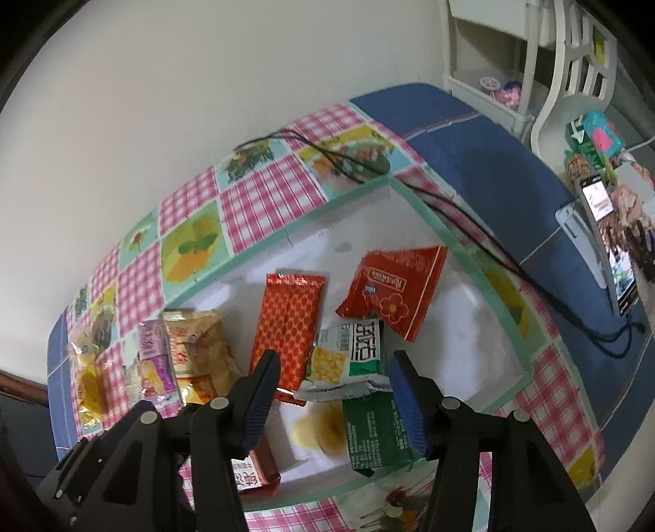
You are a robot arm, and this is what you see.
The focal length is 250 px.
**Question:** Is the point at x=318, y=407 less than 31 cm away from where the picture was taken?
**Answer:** Yes

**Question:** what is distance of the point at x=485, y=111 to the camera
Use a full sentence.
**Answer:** The distance from the camera to the point at x=485, y=111 comes out to 32.1 cm.

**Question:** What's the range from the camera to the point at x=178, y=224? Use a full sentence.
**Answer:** Seen from the camera, the point at x=178, y=224 lies at a depth of 32.0 cm.

